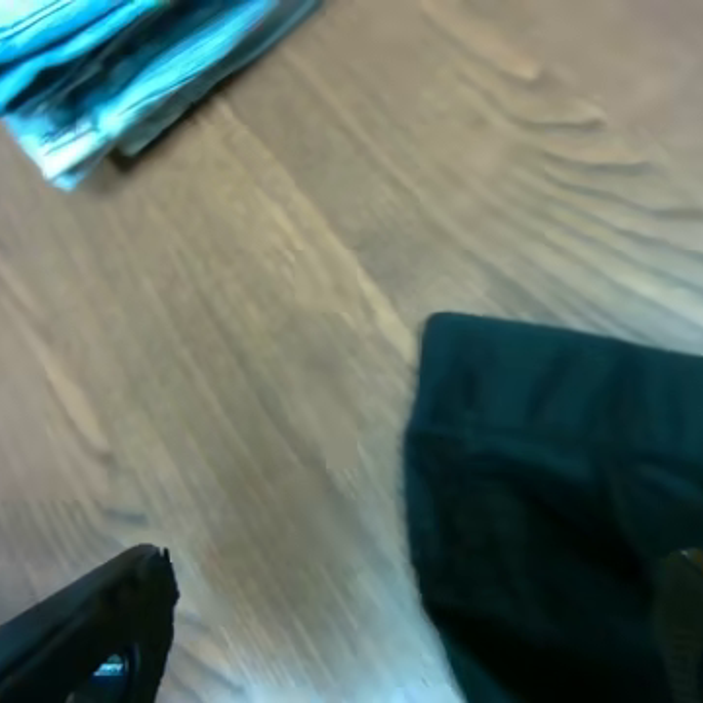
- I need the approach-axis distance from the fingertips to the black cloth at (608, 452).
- 13 centimetres
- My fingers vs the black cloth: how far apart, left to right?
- right: 7 centimetres
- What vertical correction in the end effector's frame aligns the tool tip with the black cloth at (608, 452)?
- down: 6 centimetres
